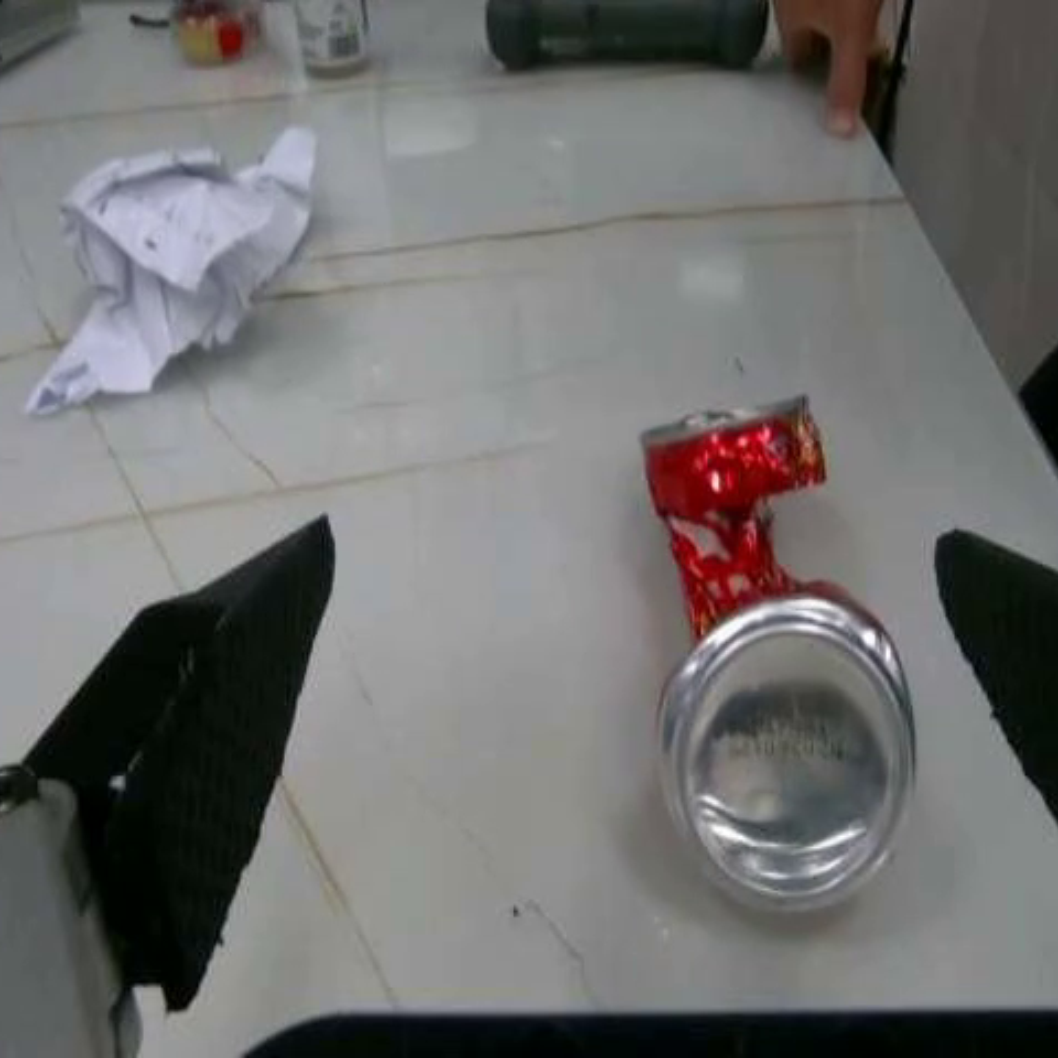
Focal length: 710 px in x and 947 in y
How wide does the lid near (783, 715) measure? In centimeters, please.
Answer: 5.4 centimeters, roughly.
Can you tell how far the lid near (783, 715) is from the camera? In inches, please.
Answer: I'd say 6.1 inches.
